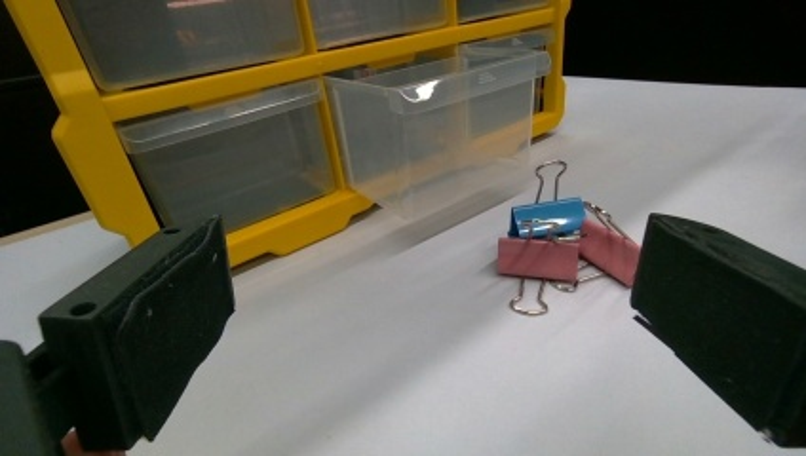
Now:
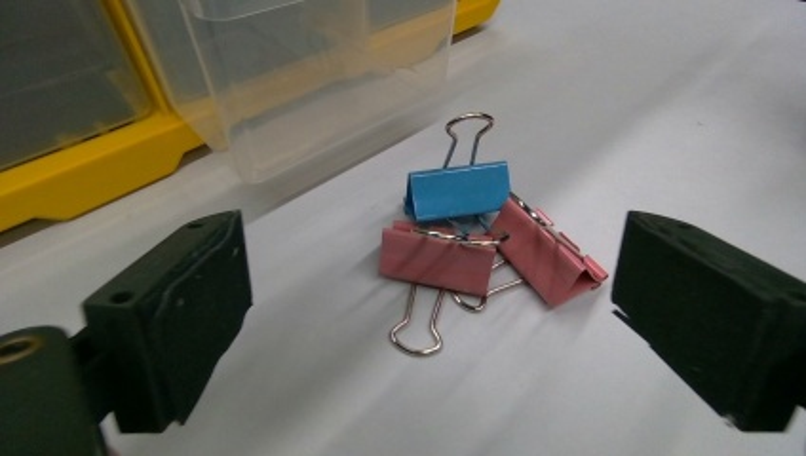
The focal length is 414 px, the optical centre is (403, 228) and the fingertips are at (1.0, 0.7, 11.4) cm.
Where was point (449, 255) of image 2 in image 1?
[546, 252]
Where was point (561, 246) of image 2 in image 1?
[627, 240]
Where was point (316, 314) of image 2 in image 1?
[452, 299]
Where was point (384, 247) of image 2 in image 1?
[500, 251]
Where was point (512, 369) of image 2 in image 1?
[601, 321]
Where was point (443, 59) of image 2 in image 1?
[526, 154]
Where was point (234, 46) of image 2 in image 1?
[411, 133]
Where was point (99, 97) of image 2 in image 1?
[300, 185]
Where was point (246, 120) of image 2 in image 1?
[411, 186]
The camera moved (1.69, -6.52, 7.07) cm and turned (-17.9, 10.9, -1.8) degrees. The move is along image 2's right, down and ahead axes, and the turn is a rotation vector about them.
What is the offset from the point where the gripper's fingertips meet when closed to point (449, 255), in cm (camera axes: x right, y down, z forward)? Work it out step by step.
In image 1: (546, 252)
Lens distortion: small
Corrected for the turn = (546, 252) rotated by (17.9, -10.9, 1.8) degrees = (466, 125)
Shift in y = 125 - 255 = -130 px
Pixels from centre = 125 - 228 = -103 px
Depth = (focal length · move down - pixels from centre · move ahead) / shift = (414 · (-6.52) - (-103) · 7.07) / (-130) = (-2699.28 - (-728.21)) / (-130) = -1971.07 / (-130) = 15.2 cm
Right of the camera = (x - centre x) · depth / focal length = (449 - 403) · 15.2 / 414 = 1.7 cm
Down from the camera = (y - centre y) · depth / focal length = (255 - 228) · 15.2 / 414 = 1.0 cm
Offset = (right, down, depth) - fingertips = (1.7, 1.0, 15.2) - (1.0, 0.7, 11.4) = (0.7, 0.3, 3.8) cm
Is that point where the fingertips would close? no
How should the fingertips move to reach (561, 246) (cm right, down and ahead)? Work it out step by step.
In image 1: (627, 240)
Lens distortion: small
Corrected for the turn = (627, 240) rotated by (17.9, -10.9, 1.8) degrees = (541, 117)
Shift in y = 117 - 246 = -129 px
Pixels from centre = 117 - 228 = -111 px
Depth = (focal length · move down - pixels from centre · move ahead) / shift = (414 · (-6.52) - (-111) · 7.07) / (-129) = (-2699.28 - (-784.77)) / (-129) = -1914.51 / (-129) = 14.8 cm
Right of the camera = (x - centre x) · depth / focal length = (561 - 403) · 14.8 / 414 = 5.6 cm
Down from the camera = (y - centre y) · depth / focal length = (246 - 228) · 14.8 / 414 = 0.6 cm
Offset = (right, down, depth) - fingertips = (5.6, 0.6, 14.8) - (1.0, 0.7, 11.4) = (4.6, -0.1, 3.4) cm
Is that point where the fingertips would close? no
